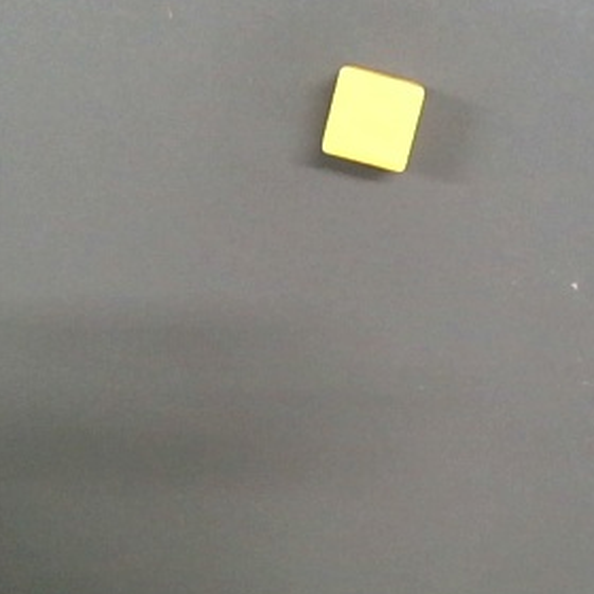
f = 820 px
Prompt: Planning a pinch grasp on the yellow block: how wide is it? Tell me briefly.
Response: 4.8 cm, roughly.

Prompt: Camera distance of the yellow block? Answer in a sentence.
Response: It's 46.5 cm away.

